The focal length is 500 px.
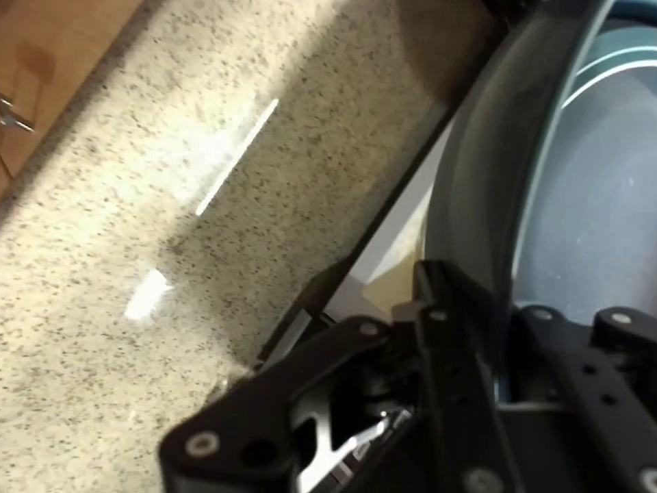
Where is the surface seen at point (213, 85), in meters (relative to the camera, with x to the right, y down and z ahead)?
(-0.086, -0.122, 0.387)

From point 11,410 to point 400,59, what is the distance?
443mm

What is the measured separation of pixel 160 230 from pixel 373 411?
0.323m

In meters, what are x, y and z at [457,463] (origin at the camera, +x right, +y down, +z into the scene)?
(0.019, 0.031, 0.071)

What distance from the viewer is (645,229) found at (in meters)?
0.212

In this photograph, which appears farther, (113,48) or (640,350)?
(113,48)

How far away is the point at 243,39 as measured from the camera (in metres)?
0.386

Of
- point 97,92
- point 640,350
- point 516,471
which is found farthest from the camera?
point 97,92

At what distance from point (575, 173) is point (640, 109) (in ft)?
0.128

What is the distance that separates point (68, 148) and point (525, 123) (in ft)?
1.042

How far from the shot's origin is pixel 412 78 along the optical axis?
0.504 meters

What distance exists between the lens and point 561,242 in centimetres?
19.8

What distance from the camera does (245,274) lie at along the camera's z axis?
47.5cm

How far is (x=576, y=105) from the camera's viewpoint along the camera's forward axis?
0.184 m

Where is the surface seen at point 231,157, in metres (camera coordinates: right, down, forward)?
(-0.079, -0.073, 0.419)

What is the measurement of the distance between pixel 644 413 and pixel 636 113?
157 millimetres

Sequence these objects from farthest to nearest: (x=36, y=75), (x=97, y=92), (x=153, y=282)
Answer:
1. (x=36, y=75)
2. (x=153, y=282)
3. (x=97, y=92)

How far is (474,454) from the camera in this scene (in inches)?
2.86

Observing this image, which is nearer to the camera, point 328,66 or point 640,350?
point 640,350

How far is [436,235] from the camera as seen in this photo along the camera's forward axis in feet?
0.522

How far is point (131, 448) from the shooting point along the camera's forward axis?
475mm

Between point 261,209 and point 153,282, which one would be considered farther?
point 261,209

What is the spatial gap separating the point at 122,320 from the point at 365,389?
34.8cm
